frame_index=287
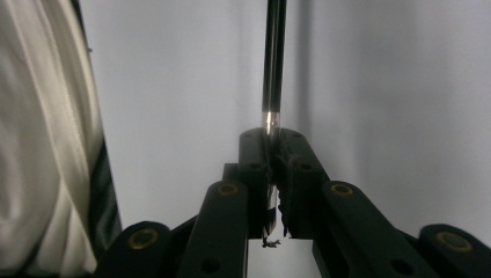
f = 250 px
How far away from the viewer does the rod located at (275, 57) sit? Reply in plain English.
I'd say 3.3 inches.
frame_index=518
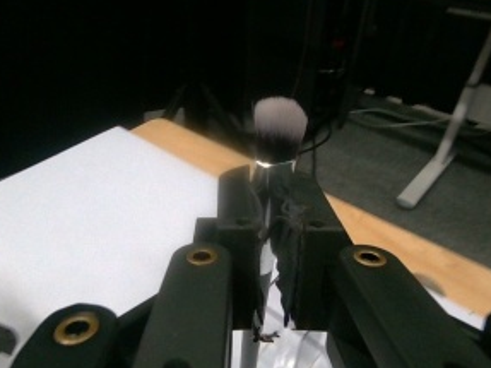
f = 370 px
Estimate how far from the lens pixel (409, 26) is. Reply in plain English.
Its depth is about 77.8 inches.
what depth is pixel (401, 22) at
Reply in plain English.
78.5 inches.
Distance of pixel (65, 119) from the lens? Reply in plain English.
47.3 inches from the camera.
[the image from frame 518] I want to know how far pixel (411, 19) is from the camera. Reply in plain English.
76.9 inches or so.
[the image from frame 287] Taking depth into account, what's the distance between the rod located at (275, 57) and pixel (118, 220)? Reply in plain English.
Best guess: 8.7 inches.
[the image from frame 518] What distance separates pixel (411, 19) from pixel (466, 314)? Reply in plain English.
I get 76.5 inches.
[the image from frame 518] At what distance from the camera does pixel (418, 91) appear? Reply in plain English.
Roughly 83.9 inches from the viewpoint.
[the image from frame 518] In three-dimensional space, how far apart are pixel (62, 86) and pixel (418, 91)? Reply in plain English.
Best guess: 72.7 inches.
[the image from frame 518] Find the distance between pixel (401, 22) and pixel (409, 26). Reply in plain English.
Roughly 1.9 inches in a straight line.
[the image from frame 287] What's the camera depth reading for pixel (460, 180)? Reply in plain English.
Looks like 5.5 inches.
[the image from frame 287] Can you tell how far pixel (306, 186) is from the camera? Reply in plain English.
Estimated at 2.9 inches.
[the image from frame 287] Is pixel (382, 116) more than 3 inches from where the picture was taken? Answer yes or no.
yes
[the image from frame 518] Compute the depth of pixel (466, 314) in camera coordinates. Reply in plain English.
Pixel (466, 314) sits about 15.8 inches away.
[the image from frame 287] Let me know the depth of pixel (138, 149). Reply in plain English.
I'd say 6.5 inches.
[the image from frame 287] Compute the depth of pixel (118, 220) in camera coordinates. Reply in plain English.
Close to 9.2 inches.
